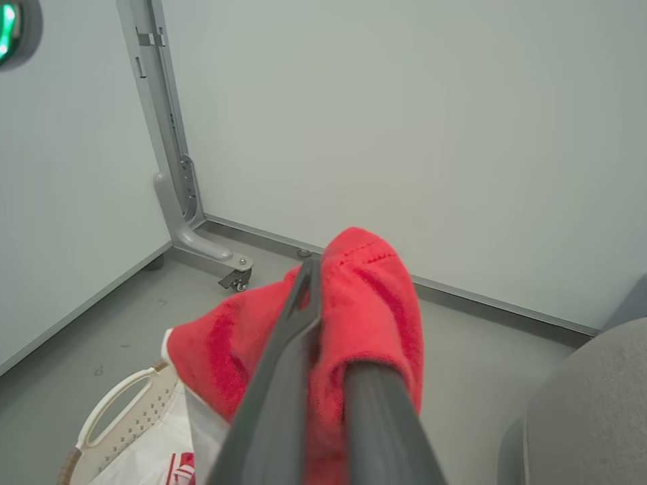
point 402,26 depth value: 48.4cm
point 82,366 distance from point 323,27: 73.6cm
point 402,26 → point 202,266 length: 66.7cm
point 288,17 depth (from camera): 53.5cm
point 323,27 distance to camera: 52.6cm
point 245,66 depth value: 61.2cm
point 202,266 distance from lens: 83.1cm
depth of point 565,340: 69.8cm
